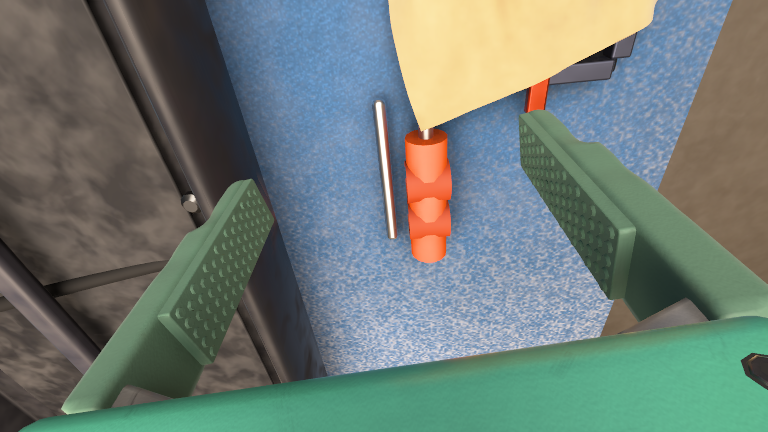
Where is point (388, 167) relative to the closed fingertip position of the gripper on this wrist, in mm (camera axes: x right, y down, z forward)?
(3, -24, 166)

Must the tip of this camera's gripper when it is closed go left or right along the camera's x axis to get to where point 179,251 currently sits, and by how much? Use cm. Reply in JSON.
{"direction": "left", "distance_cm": 6.4}

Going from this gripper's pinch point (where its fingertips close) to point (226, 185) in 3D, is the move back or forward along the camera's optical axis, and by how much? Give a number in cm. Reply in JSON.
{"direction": "forward", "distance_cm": 11.0}

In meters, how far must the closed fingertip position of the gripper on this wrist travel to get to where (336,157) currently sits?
0.181

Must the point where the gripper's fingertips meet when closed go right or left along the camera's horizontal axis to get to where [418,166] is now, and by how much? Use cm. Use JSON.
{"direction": "right", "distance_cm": 2.7}

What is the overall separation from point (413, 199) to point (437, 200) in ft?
0.067

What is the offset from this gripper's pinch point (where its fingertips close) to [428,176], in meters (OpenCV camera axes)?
(0.035, -0.014, 0.145)

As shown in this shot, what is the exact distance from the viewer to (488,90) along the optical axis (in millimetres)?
261

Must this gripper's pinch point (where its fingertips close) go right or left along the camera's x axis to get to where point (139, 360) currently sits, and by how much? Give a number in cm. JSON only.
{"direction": "left", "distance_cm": 5.7}

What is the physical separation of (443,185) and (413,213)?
0.040 meters

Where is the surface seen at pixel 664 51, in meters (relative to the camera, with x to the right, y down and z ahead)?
(0.208, -0.122, 0.269)

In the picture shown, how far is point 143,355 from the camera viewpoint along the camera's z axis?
85 millimetres

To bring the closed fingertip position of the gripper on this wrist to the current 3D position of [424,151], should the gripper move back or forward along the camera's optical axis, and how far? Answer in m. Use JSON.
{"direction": "forward", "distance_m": 0.133}

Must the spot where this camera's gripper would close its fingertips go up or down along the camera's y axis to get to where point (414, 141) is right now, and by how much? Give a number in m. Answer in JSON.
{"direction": "up", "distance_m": 0.041}

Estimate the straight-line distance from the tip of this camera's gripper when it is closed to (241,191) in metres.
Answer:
0.056

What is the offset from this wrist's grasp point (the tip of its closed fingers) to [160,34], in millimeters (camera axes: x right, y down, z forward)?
(-121, -80, 50)

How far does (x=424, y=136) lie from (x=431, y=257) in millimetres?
117

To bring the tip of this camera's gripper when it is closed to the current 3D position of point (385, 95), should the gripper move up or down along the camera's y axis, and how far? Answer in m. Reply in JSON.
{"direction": "up", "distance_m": 0.078}

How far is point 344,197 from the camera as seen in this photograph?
0.341 m

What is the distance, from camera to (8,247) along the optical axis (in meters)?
0.322
